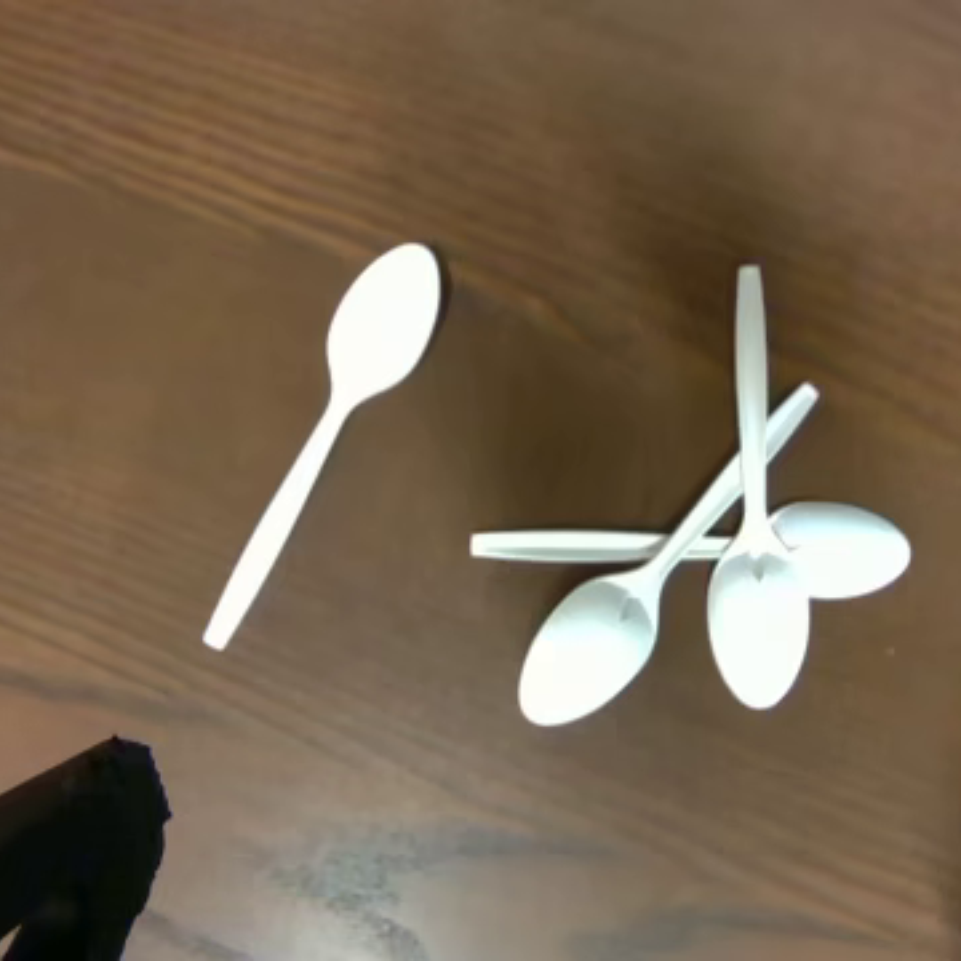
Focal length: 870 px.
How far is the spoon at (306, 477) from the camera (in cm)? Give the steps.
Real size ≈ 16.8 cm
Edges: (222, 646), (421, 247)
Apparent size = √((421 - 222)² + (646 - 247)²) = 446 px
Depth = focal length · real size / apparent size = 870 · 16.8 / 446 = 32.8 cm
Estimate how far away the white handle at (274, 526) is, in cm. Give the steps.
Real size ≈ 10.1 cm
Edges: (211, 644), (340, 404)
Apparent size = √((340 - 211)² + (644 - 404)²) = 272 px
Depth = focal length · real size / apparent size = 870 · 10.1 / 272 = 32.3 cm
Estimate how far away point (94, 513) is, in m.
0.325
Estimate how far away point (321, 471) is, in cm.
33.3
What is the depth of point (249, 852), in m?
0.301
